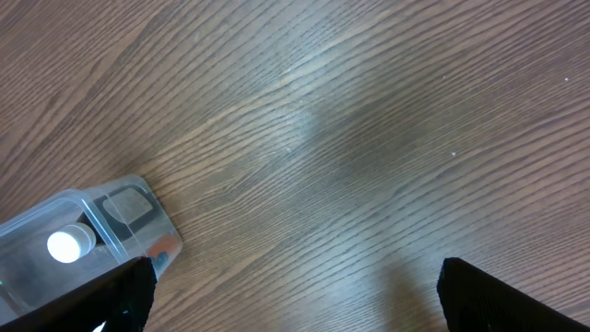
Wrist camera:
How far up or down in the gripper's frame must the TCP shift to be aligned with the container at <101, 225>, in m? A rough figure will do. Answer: Down by 0.09 metres.
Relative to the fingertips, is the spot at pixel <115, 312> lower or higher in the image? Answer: Lower.
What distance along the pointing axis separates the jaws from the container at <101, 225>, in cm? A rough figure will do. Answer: 15 centimetres.
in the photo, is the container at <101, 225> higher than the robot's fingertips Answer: Yes.
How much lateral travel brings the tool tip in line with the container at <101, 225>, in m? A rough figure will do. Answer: Left by 0.17 metres.
